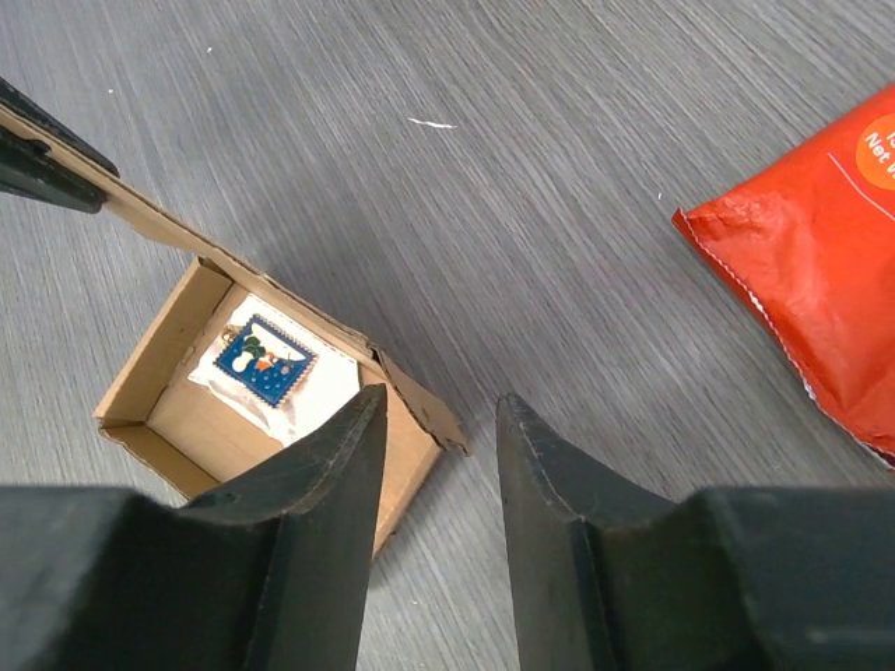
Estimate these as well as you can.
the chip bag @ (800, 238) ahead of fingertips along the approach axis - 64 mm
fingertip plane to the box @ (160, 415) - 49 mm
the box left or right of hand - left
